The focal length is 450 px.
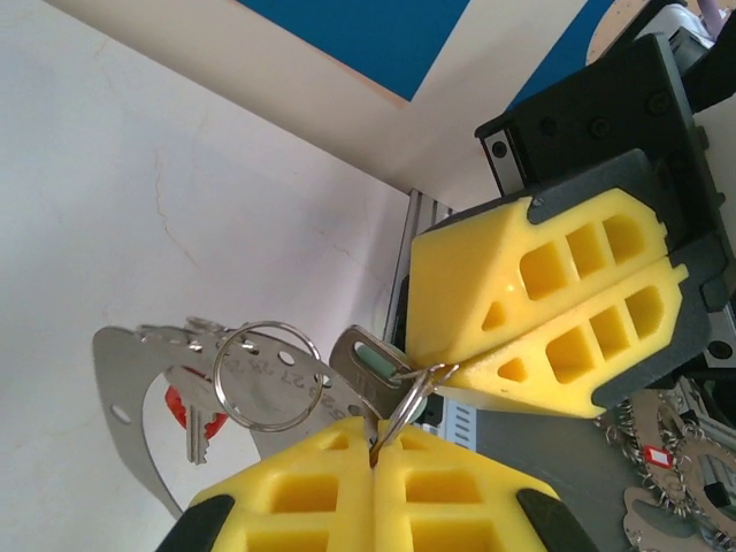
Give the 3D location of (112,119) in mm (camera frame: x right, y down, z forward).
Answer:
(-314, -191, 549)

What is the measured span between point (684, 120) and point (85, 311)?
437 millimetres

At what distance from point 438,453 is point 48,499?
34.5 cm

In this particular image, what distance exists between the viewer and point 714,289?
110 millimetres

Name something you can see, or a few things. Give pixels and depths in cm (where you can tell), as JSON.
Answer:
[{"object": "larger split ring", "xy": [267, 375]}, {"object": "pale teal-headed key", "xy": [374, 373], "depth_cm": 9.6}, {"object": "red-headed key", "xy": [190, 418]}, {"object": "small split ring", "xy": [405, 412]}]

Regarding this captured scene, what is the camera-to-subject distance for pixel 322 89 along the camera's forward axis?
672 millimetres

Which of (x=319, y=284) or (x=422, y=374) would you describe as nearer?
(x=422, y=374)

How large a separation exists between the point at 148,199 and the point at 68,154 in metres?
0.10

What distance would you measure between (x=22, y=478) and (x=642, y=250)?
386 millimetres

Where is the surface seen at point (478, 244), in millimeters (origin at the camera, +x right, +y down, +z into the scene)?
(23, -6, 94)

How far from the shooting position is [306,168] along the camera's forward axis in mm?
663

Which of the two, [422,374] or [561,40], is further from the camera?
[561,40]

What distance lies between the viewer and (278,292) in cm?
50.0

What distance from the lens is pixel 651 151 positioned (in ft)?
0.38

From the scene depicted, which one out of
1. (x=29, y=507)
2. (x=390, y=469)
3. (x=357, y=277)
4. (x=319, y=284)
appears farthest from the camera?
(x=357, y=277)

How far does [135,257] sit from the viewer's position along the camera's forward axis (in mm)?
447

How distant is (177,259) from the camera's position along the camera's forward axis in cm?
46.8

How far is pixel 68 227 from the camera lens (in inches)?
17.09
